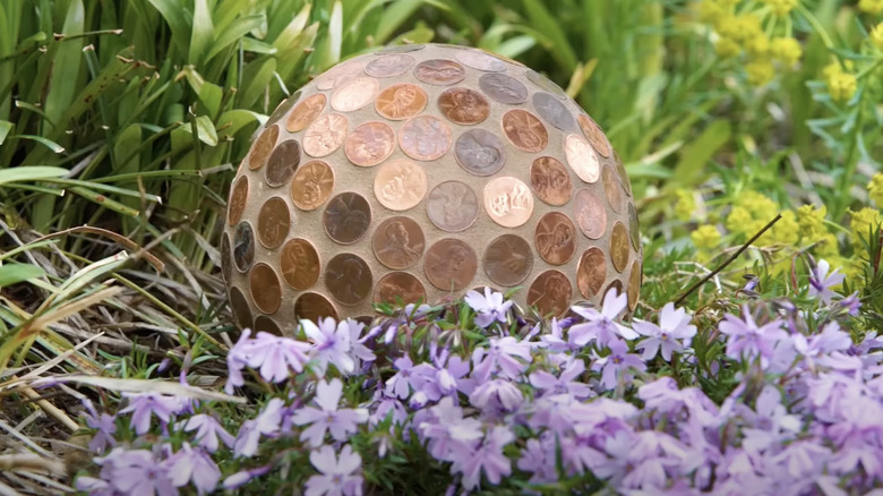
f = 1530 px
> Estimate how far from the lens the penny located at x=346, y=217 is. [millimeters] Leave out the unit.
553
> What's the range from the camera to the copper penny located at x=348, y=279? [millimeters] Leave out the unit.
552
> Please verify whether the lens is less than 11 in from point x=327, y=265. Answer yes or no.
No
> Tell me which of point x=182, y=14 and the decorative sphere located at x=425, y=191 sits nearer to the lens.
decorative sphere located at x=425, y=191
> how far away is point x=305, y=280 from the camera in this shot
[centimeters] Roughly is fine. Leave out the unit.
56
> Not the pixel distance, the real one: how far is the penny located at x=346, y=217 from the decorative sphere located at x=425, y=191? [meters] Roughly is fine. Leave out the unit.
0.03
